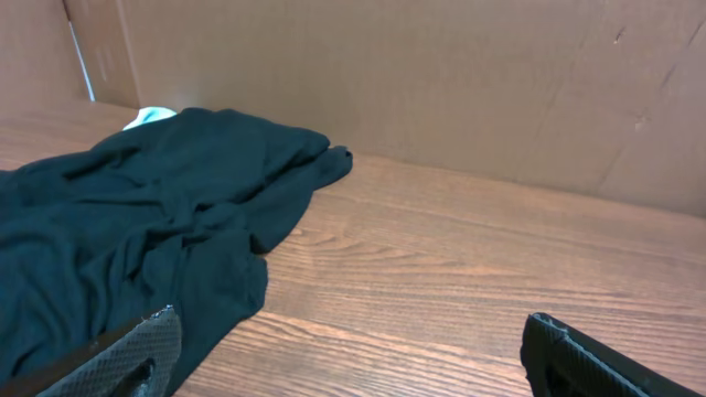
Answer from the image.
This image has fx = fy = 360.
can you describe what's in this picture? a crumpled dark cloth lies on a wood-grain surface in front of brown cardboard-like panels, with two dark gripper fingers poking in at the bottom.
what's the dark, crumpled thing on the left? a piece of dark teal fabric
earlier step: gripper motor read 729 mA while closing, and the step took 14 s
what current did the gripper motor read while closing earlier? 729 mA
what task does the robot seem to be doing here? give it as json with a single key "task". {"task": "handling a piece of cloth, maybe to pick it up or fold it"}
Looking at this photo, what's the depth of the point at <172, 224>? 30.9 centimeters
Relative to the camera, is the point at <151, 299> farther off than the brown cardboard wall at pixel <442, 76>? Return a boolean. false
